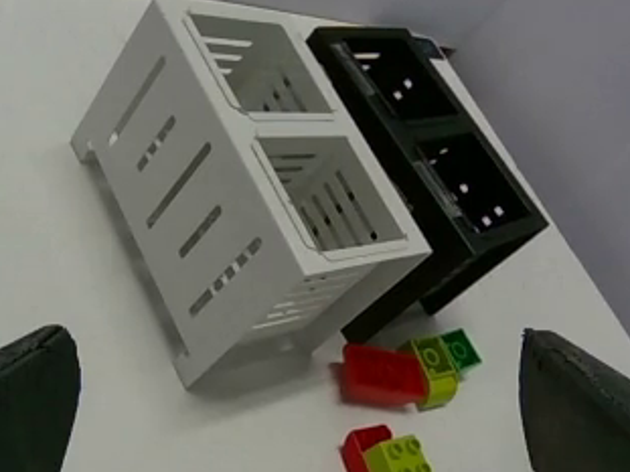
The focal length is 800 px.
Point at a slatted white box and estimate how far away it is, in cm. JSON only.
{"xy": [272, 227], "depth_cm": 40.6}
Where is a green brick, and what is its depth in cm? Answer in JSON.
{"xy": [400, 466], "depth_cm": 48.6}
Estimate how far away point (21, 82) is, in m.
0.533
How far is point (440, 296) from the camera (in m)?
0.638
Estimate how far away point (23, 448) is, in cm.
12.3
